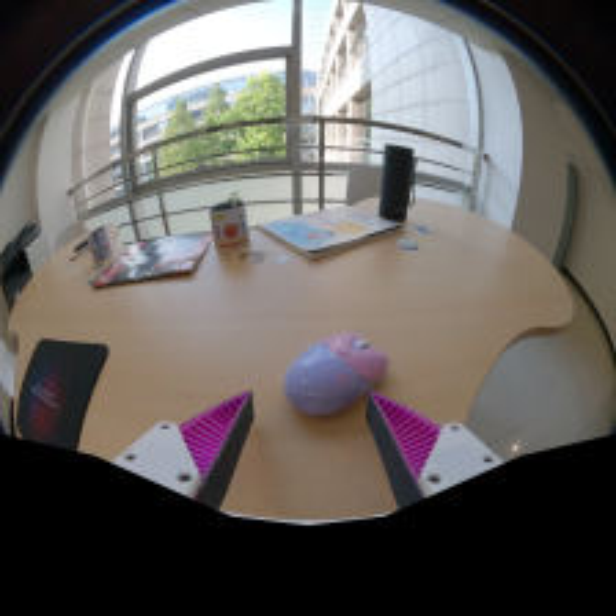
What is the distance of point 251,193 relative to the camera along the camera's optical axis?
164.7 centimetres

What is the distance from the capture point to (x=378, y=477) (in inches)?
5.79

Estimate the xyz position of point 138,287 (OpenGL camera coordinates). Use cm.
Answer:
(-30.3, 3.5, -35.0)

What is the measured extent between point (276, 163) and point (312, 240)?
4.760 feet

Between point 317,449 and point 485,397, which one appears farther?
point 485,397

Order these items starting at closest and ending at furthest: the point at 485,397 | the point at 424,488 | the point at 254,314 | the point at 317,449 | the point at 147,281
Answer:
the point at 424,488 → the point at 317,449 → the point at 485,397 → the point at 254,314 → the point at 147,281

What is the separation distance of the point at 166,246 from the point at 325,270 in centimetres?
37.5

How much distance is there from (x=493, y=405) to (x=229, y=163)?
1.931 metres

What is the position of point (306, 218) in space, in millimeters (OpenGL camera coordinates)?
(-4, 210, -544)

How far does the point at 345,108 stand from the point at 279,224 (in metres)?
1.549

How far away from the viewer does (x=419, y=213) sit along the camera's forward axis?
68.6cm

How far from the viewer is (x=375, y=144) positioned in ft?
4.525

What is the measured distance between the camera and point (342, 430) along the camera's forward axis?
0.183m

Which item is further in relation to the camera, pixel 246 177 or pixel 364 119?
pixel 246 177

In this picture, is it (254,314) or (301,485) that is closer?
(301,485)

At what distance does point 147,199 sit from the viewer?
5.228ft

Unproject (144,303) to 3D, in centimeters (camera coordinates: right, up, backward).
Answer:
(-25.7, 0.5, -31.3)

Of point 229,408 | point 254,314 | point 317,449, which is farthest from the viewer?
point 254,314

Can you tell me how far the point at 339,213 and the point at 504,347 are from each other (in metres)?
0.493

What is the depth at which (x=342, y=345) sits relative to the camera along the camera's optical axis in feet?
0.687

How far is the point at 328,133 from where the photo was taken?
4.367 ft

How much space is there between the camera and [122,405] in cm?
18.0

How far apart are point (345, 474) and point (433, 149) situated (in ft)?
6.978
